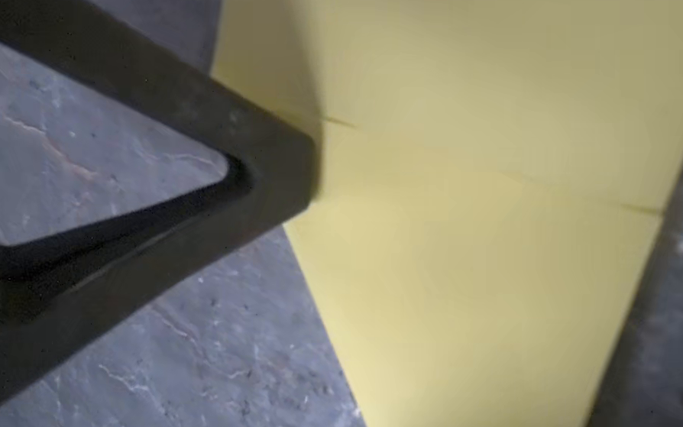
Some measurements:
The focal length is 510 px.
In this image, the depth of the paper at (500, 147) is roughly 9.2 cm.
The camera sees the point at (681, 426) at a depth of 7.9 cm.
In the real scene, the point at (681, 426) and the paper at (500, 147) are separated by 5.2 cm, point to point.
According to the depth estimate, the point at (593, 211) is 8.4 cm from the camera.
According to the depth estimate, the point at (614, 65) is 8.1 cm from the camera.
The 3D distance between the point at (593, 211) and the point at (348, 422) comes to 7.1 cm.
